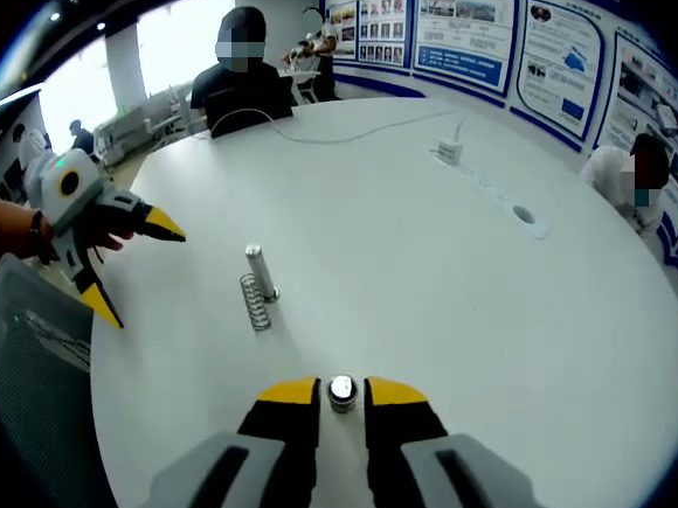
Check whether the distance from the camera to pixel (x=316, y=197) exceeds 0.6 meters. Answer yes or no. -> No
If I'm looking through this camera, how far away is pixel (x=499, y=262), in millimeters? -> About 232 millimeters.
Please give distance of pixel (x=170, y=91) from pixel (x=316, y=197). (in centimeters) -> That's roughly 440.1 centimeters.
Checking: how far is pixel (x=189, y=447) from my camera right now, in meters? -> Around 0.112 meters.
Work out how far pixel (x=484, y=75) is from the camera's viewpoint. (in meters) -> Estimated at 1.446 meters.
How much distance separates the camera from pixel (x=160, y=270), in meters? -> 0.227 meters.
